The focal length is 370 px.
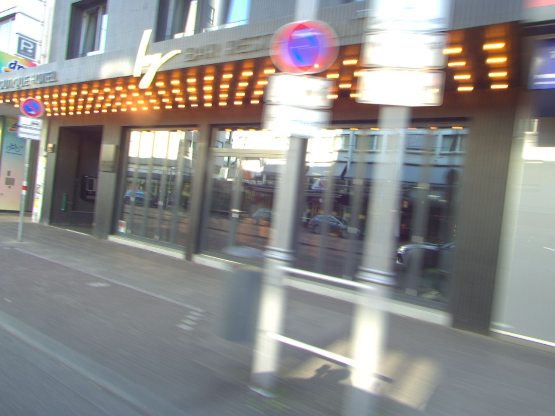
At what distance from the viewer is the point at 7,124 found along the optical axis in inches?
555

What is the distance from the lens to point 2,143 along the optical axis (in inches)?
566

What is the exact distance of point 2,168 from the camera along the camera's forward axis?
13.9 m

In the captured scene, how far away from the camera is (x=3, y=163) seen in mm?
14090

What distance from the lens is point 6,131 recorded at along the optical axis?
46.1 ft
